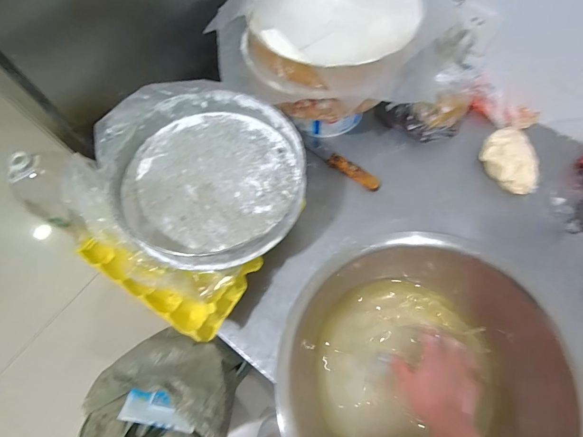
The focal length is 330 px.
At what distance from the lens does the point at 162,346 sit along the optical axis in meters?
0.958

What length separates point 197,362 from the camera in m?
0.942

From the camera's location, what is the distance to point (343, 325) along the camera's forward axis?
0.589 m

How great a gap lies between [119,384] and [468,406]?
2.843 feet

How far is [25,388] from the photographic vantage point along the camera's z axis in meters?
1.720

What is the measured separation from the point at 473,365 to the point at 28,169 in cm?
145.9

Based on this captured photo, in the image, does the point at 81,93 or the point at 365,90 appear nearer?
the point at 365,90

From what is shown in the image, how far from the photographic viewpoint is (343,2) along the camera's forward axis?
1.892 ft

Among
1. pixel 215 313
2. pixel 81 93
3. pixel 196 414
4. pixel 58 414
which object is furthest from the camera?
pixel 58 414

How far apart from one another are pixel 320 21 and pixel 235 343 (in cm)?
58.4

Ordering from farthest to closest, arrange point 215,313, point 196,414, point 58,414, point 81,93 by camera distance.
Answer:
1. point 58,414
2. point 196,414
3. point 81,93
4. point 215,313

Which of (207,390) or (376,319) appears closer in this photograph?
(376,319)

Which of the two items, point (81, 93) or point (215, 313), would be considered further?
point (81, 93)

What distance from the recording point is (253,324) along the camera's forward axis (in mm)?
624

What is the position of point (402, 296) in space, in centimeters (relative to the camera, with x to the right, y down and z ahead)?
(20.4, 14.3, 60.8)

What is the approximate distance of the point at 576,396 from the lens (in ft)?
1.478

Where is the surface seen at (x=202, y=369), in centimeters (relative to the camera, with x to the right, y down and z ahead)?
(-24.0, 40.4, 89.0)

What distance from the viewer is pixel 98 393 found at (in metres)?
0.911

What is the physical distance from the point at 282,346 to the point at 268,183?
0.261 metres

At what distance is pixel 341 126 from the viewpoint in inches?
29.91

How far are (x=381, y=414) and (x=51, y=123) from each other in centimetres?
80.0

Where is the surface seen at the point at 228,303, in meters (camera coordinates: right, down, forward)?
(-0.103, 0.140, 0.544)

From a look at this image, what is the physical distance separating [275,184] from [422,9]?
1.360 ft
